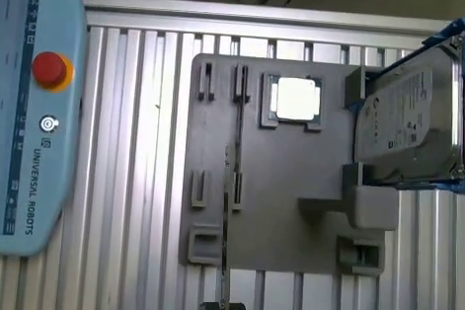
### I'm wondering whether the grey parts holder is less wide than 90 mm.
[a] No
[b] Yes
a

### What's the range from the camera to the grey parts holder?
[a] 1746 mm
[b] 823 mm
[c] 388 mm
c

